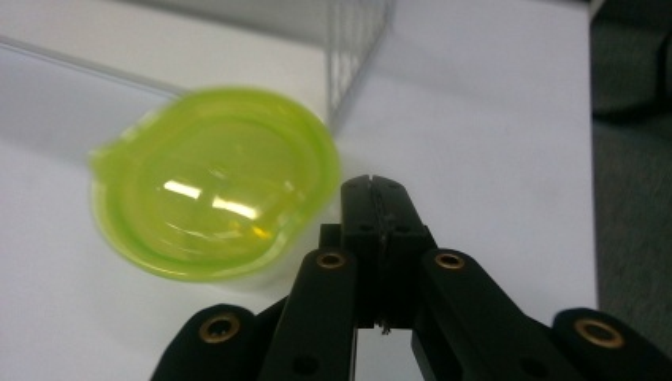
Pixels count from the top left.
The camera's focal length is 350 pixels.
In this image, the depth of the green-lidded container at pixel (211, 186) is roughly 16 centimetres.
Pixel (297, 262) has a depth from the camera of 19 centimetres.
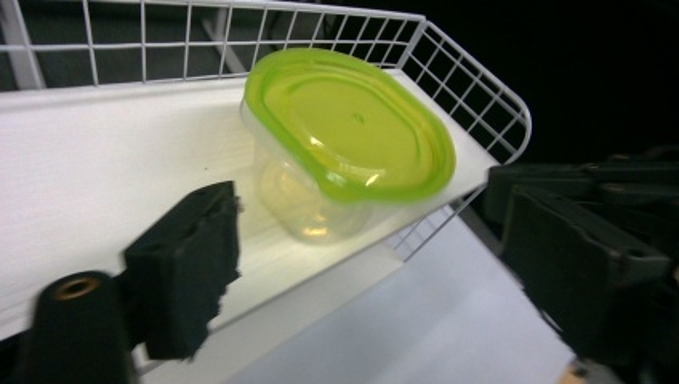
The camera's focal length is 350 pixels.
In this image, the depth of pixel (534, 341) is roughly 47 centimetres.
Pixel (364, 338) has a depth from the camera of 38 centimetres.
